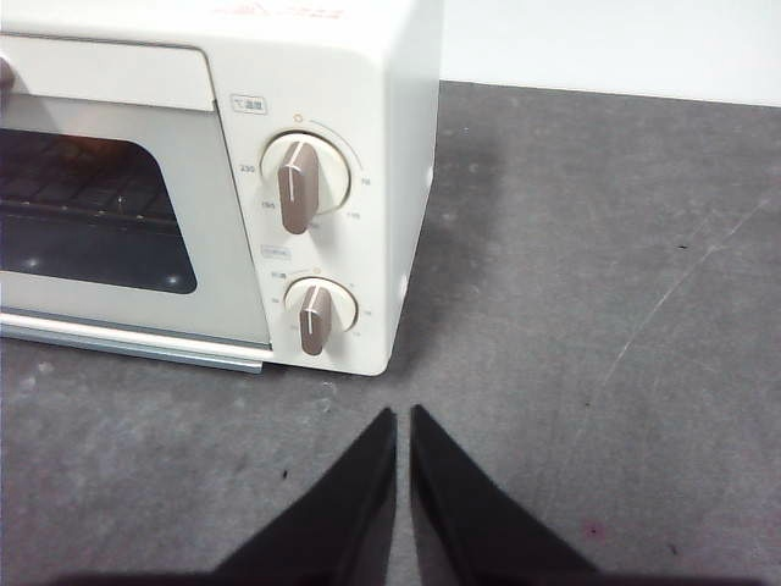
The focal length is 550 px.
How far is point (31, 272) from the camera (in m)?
0.305
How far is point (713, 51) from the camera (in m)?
0.605
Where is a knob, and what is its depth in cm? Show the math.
Position in the image: (305, 171)
Edge pixels: (287, 134), (323, 213)
Size in the image = sqrt((323 - 287)^2 + (213 - 134)^2) = 87 px
Physical size ≈ 3.5 cm
Distance = focal length * physical size / size in the image = 550 * 3.5 / 87 = 22.1 cm
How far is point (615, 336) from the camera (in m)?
0.369
